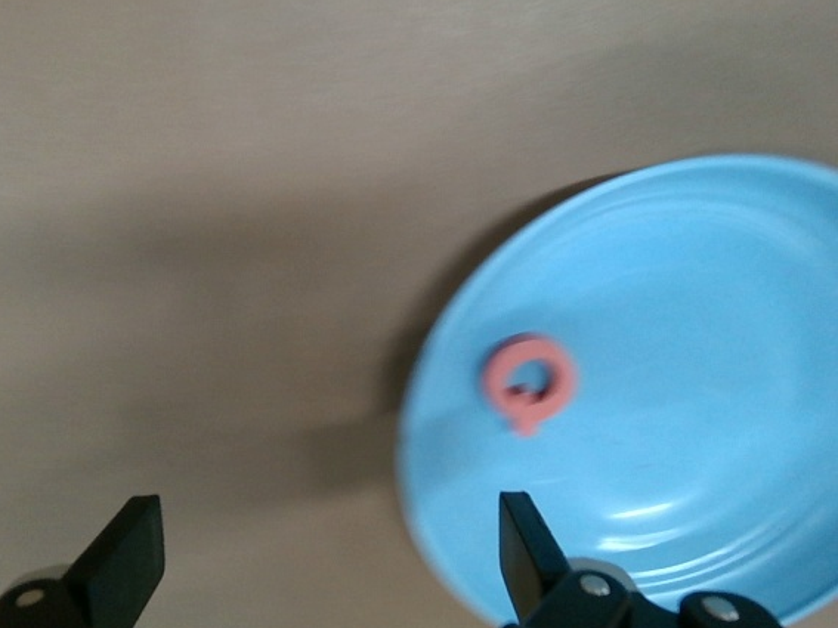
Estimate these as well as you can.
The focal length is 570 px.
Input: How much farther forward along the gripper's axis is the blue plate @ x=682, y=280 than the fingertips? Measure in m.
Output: 0.044 m
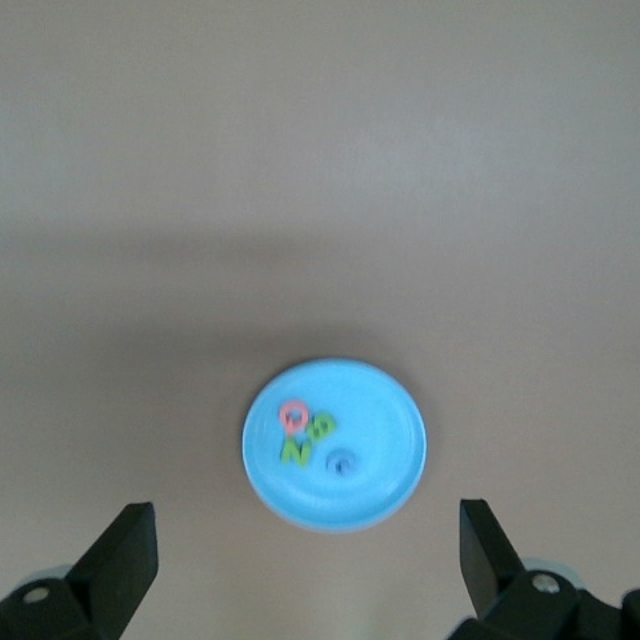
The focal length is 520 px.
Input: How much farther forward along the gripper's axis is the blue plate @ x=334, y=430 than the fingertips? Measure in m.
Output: 0.396 m
